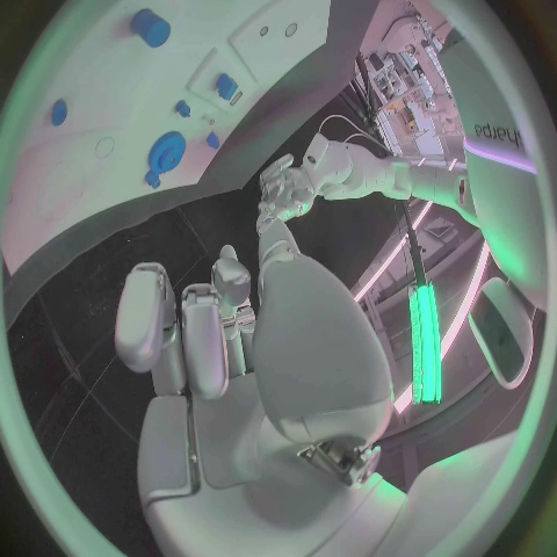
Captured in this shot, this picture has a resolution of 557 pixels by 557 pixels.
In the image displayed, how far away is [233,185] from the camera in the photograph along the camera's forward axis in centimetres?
61.7

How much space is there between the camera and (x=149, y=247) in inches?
22.60

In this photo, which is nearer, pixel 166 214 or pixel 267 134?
pixel 267 134

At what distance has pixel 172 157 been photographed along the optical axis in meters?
0.177

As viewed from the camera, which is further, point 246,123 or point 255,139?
point 255,139

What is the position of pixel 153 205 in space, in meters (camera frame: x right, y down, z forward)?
(-0.251, -0.121, 0.261)

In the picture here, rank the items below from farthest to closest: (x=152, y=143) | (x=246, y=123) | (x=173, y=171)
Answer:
(x=246, y=123) > (x=173, y=171) > (x=152, y=143)

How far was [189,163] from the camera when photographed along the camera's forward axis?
0.257m

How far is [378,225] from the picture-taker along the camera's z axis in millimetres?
1214

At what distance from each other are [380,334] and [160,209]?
283.2cm

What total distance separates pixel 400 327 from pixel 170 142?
3.245 meters

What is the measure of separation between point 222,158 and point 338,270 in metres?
1.171

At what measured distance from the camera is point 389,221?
1.221 m

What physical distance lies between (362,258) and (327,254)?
37.5 cm

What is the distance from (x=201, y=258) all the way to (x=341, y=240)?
1.040 m

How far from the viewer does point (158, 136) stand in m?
0.143

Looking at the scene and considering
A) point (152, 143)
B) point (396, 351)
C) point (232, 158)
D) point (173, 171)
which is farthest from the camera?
point (396, 351)

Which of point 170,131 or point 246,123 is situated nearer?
point 170,131

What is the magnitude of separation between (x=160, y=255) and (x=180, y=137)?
604 millimetres

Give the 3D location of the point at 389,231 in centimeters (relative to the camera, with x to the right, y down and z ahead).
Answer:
(111.5, -35.7, 124.6)

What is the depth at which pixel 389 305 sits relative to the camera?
253.0cm

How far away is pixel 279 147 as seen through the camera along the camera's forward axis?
637mm

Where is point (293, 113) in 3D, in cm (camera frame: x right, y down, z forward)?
(6.4, -42.7, 40.0)
